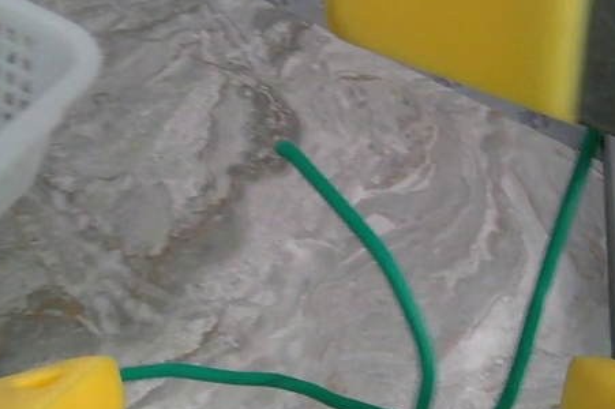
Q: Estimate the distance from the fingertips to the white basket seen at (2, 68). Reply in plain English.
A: From the end effector fingertips to the white basket seen at (2, 68) it is 31.3 cm.
